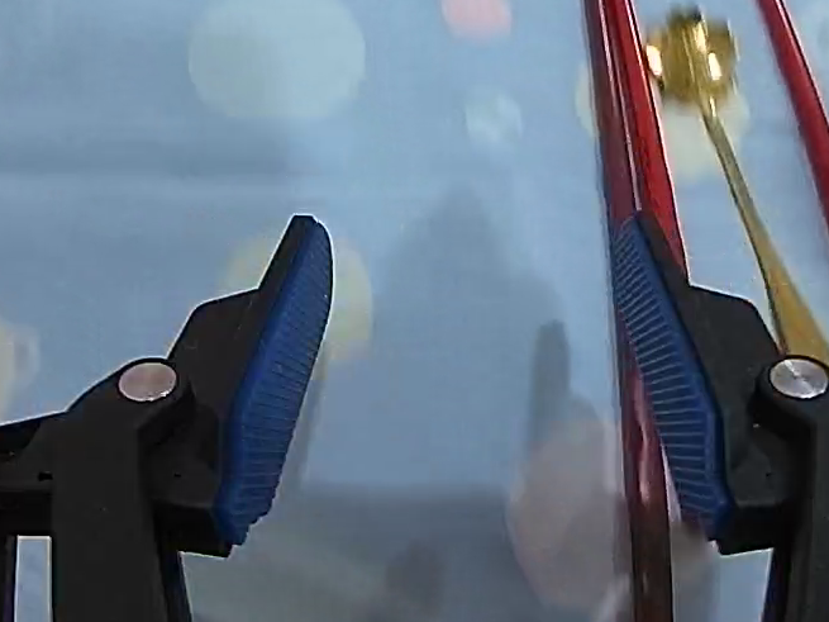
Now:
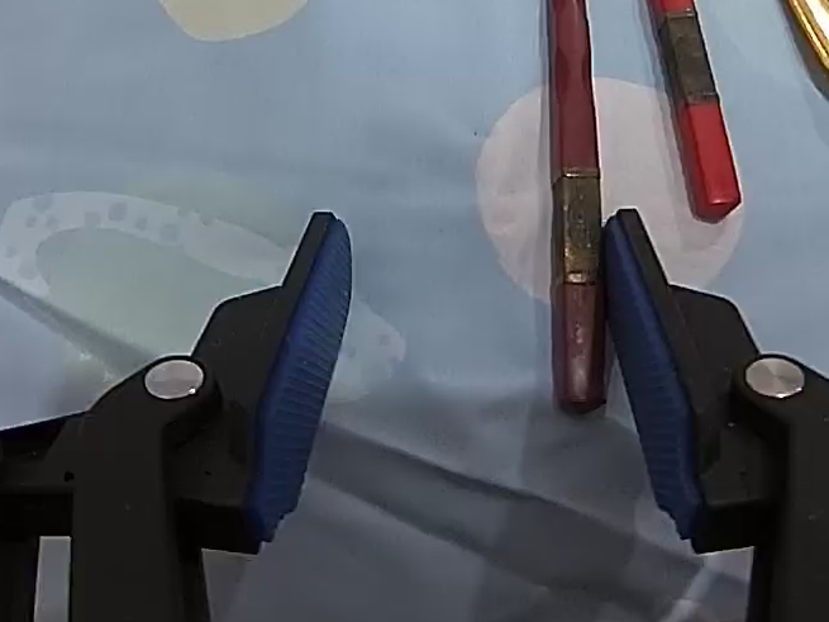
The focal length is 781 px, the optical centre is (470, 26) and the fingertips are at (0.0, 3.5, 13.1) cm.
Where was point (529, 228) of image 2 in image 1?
[548, 548]
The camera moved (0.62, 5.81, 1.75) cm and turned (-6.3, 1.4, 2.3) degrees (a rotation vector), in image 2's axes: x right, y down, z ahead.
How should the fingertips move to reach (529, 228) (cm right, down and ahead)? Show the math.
Same point in image 1: (548, 548)
Lens distortion: too large to triangulate
Depth: about 12.9 cm
Right of the camera = (x - centre x) * depth / focal length = (529 - 470) * 12.9 / 781 = 1.0 cm
Down from the camera = (y - centre y) * depth / focal length = (228 - 26) * 12.9 / 781 = 3.3 cm
Offset = (right, down, depth) - fingertips = (1.0, 3.3, 12.9) - (0.0, 3.5, 13.1) = (1.0, -0.2, -0.2) cm
Between the fingers? yes
